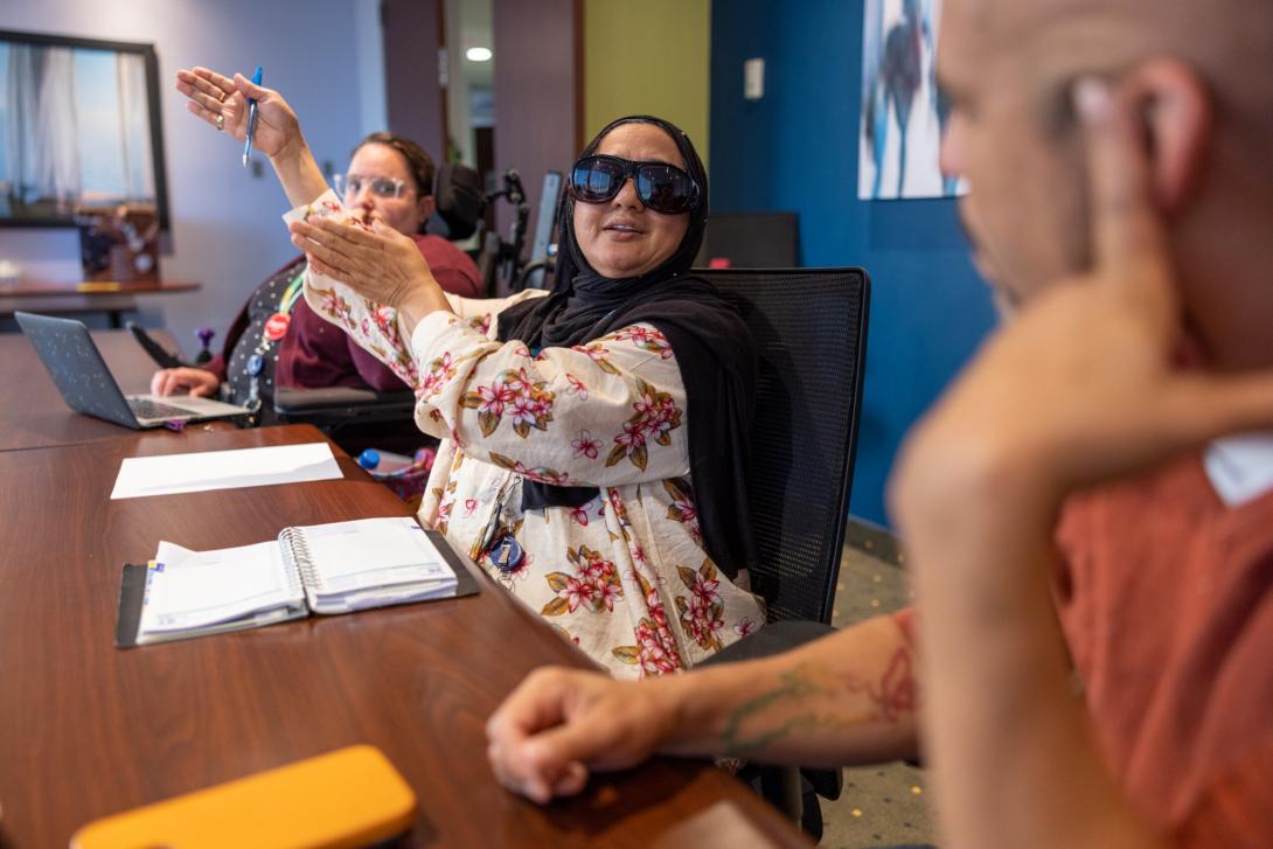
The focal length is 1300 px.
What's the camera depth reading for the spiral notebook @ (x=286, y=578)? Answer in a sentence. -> It's about 3.9 ft away.
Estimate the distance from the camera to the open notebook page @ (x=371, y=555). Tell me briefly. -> 4.1 ft.
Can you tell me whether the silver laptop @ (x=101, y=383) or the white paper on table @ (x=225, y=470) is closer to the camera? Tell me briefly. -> The white paper on table, it seems.
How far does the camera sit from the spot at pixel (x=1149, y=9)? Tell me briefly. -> Looks like 2.5 ft.
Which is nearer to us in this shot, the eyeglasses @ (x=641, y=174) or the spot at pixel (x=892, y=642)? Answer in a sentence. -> The spot at pixel (x=892, y=642) is closer.
